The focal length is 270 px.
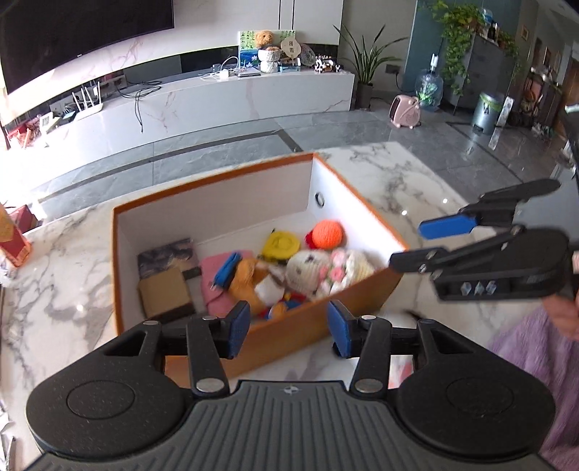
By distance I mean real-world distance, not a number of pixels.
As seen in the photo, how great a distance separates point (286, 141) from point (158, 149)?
75.2 cm

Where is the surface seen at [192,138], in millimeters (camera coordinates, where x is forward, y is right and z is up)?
(1463, -583, 618)

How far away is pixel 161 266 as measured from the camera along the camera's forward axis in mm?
339

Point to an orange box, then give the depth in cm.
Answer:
(308, 332), 26.1 cm

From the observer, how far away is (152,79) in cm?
139.8

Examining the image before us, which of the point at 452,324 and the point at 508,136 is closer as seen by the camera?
the point at 452,324

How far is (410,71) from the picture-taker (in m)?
1.982

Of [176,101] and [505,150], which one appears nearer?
[176,101]

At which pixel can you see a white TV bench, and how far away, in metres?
(217, 101), 1.443 metres

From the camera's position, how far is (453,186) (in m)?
1.280

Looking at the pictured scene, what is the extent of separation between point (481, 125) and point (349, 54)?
58.41 inches

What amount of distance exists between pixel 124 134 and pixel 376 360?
174.4cm

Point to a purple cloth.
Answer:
[543, 362]

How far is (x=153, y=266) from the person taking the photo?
0.337 meters

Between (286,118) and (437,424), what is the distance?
6.064ft

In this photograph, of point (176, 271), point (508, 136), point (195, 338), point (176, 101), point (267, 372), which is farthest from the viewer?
point (508, 136)

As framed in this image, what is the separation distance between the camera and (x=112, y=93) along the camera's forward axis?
125.0 cm

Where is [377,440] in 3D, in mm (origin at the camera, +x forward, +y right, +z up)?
(41, 17, -39)

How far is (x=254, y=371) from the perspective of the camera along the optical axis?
28.2 centimetres

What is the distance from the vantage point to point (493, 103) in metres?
1.770
